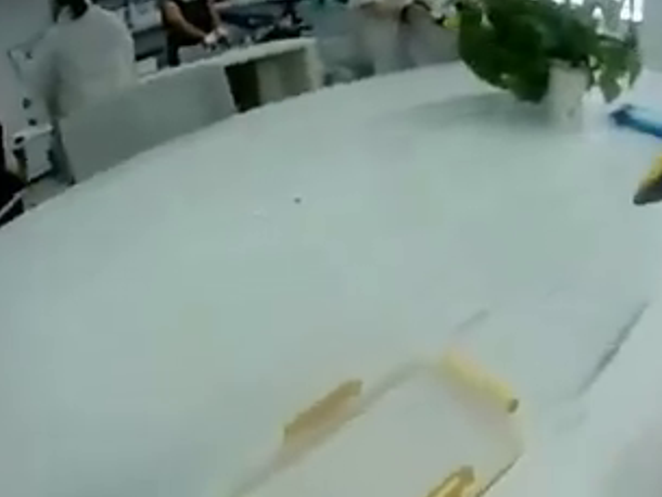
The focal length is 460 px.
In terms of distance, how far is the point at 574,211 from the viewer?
1.611 ft

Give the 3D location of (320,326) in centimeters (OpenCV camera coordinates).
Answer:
(-0.9, 6.4, 37.7)

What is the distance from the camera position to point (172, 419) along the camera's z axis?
31.3cm

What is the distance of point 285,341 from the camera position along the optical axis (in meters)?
0.37

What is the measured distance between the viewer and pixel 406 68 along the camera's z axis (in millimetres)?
1531

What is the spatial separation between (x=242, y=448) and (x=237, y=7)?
16.161 feet

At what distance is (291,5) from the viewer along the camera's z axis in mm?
4454

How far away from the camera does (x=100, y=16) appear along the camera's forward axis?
1790mm

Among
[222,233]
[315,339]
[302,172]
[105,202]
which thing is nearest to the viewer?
[315,339]

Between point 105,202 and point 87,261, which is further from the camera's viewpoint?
point 105,202

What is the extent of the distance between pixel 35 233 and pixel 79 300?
0.38m

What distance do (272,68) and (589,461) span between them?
11.372 feet

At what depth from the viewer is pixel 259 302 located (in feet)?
1.37

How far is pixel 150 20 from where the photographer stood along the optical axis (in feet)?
12.55

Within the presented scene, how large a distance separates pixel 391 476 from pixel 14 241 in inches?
32.70

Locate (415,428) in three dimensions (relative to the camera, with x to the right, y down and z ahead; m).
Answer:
(0.053, 0.114, 0.274)

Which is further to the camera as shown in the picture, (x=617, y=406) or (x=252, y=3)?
(x=252, y=3)

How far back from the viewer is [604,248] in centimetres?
41.9

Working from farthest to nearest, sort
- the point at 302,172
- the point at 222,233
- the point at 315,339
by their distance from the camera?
the point at 302,172 → the point at 222,233 → the point at 315,339

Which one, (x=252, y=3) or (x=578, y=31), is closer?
(x=578, y=31)

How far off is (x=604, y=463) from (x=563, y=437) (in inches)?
1.30

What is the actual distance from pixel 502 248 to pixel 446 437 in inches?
9.23

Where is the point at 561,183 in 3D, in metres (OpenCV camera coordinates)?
(0.302, -0.098, 0.560)
